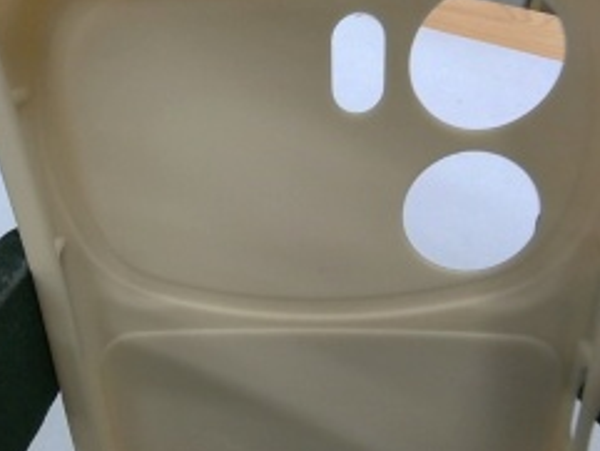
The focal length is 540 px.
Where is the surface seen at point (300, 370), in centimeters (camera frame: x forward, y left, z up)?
(8.1, 0.0, -2.1)

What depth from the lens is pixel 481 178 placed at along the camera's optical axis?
30.2 centimetres

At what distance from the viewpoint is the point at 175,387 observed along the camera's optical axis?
0.266 feet

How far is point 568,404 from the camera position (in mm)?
84

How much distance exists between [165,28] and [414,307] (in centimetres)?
4.9

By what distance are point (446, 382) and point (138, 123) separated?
2.25 inches

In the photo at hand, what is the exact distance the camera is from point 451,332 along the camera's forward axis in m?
0.079

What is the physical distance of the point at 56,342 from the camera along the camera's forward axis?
73 mm

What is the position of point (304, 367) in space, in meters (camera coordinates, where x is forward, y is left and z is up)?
(0.081, -0.001, -0.021)

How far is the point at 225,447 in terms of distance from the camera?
0.086 m

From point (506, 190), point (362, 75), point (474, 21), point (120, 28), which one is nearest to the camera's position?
point (120, 28)

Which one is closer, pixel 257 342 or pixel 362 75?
pixel 257 342

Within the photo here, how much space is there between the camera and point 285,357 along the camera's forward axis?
0.262 feet

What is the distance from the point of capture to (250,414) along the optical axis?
84mm

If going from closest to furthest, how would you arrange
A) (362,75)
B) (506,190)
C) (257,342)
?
1. (257,342)
2. (506,190)
3. (362,75)

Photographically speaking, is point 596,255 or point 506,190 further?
point 506,190

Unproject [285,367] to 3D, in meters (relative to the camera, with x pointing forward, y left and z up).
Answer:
(0.081, 0.002, -0.021)

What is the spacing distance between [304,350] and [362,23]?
15.29 inches

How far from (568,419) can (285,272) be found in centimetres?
4.9

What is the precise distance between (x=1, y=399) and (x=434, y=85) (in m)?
0.342

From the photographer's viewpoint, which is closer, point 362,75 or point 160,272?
point 160,272

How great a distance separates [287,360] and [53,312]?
0.034 metres

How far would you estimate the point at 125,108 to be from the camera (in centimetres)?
6.3
